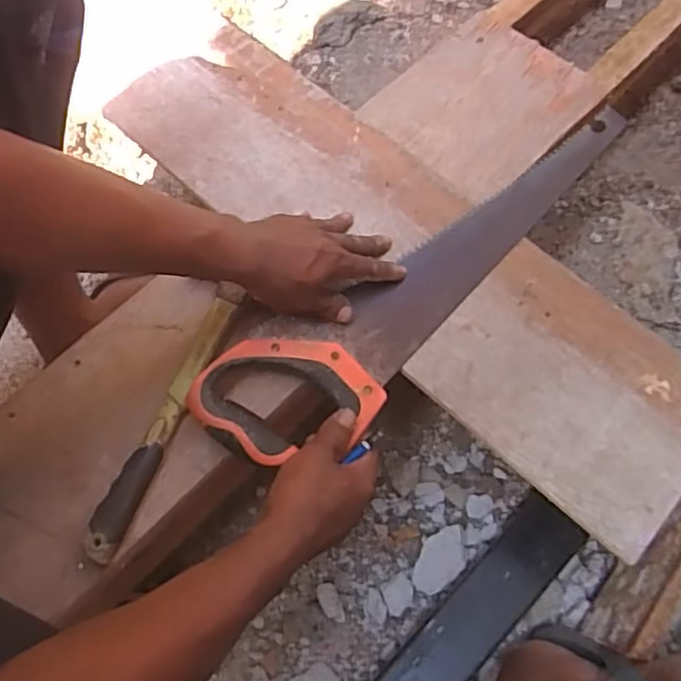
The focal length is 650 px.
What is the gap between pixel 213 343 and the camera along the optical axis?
562 millimetres

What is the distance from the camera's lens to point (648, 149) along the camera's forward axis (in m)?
0.86

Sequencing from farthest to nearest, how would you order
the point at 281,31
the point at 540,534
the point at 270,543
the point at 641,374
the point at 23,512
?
1. the point at 281,31
2. the point at 540,534
3. the point at 641,374
4. the point at 23,512
5. the point at 270,543

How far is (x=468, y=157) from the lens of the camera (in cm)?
67.2

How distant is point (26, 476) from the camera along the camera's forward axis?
1.720ft

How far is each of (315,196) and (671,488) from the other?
389 mm

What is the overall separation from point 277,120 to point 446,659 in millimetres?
541

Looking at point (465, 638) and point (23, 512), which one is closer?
point (23, 512)

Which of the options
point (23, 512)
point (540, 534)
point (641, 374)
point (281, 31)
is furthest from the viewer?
point (281, 31)

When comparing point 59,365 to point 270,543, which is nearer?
point 270,543

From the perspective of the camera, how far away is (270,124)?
2.167 feet

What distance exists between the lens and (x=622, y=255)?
2.576ft

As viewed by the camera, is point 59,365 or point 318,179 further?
point 318,179

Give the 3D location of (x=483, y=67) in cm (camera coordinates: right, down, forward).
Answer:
(15.4, -29.9, 72.0)

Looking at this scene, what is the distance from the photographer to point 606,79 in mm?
710

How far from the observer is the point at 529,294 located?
605 mm

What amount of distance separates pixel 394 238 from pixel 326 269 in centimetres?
11.6

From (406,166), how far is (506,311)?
0.582 ft

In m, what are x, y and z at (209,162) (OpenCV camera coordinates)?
(-0.133, -0.181, 0.637)

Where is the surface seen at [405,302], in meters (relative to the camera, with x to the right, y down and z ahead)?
(0.057, -0.035, 0.595)

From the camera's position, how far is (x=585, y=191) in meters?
0.82

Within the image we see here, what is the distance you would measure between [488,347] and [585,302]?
10.2cm

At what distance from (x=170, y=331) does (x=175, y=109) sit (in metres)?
0.25
